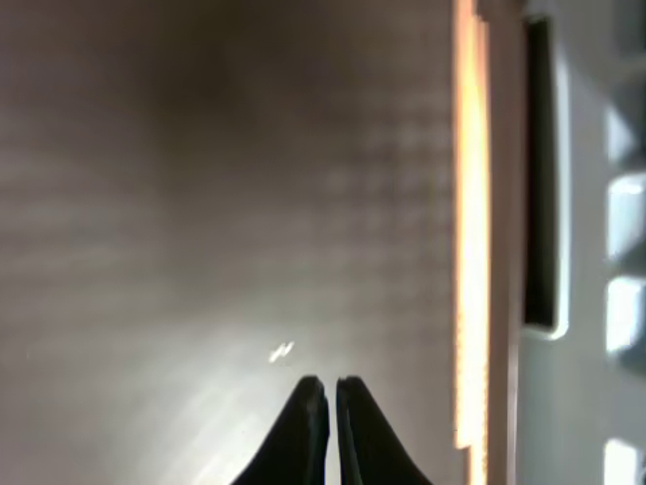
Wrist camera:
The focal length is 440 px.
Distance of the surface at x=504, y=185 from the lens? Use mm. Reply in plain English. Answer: The surface at x=504, y=185 is at a depth of 211 mm.
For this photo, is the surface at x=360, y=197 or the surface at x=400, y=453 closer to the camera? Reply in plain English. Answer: Between the surface at x=360, y=197 and the surface at x=400, y=453, the lens is nearest to the surface at x=400, y=453.
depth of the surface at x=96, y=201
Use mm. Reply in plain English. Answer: The image puts the surface at x=96, y=201 at a depth of 167 mm.
